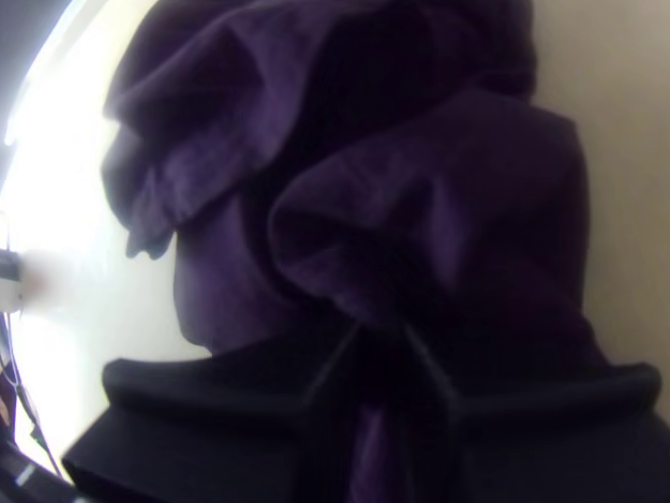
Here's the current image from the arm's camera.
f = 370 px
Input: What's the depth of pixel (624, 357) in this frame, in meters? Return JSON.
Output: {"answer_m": 0.11}
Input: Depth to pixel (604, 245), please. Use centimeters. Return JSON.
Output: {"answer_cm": 13}
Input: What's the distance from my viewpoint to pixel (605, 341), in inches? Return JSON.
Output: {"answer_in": 5}
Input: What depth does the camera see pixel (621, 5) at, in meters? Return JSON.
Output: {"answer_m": 0.13}
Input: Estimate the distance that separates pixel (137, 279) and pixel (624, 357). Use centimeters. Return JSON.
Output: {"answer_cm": 29}
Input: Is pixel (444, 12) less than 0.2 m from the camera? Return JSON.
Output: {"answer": true}
